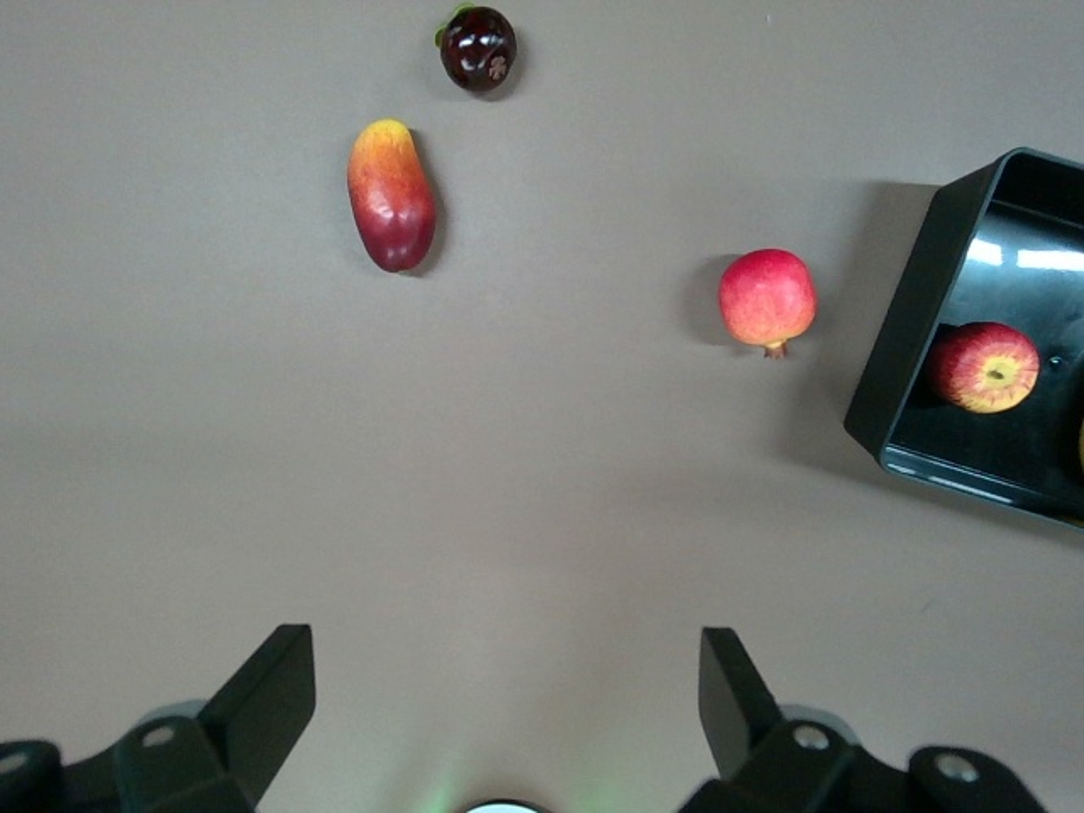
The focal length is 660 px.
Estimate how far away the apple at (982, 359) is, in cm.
52.1
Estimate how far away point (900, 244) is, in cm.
55.7
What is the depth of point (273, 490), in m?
0.64
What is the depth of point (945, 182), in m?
0.55
